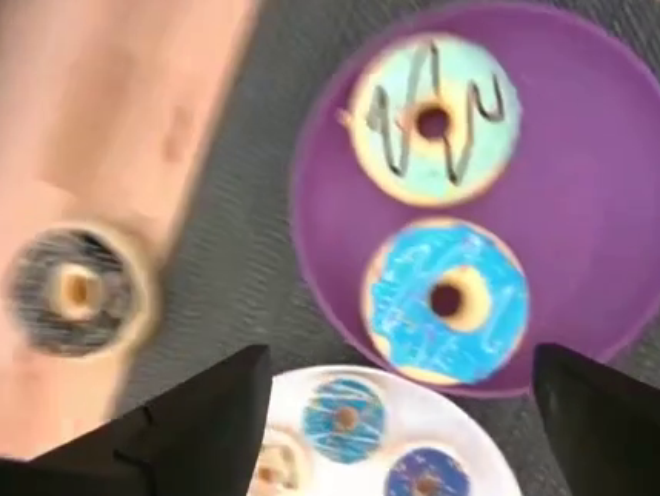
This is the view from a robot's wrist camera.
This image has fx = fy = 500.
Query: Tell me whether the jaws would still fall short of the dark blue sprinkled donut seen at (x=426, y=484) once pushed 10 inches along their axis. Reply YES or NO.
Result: NO
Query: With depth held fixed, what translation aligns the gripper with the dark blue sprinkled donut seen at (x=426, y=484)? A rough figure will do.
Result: right: 1 inch / down: 5 inches
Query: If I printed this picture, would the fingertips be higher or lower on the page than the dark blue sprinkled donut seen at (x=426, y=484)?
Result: higher
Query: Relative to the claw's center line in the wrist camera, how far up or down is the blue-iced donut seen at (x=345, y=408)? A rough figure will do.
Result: down: 4 inches
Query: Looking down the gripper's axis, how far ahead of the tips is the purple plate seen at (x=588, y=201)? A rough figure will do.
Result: 6 inches
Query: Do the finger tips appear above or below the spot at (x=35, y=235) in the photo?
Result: below
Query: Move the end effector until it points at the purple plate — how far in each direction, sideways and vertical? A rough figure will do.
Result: right: 4 inches / up: 0 inches
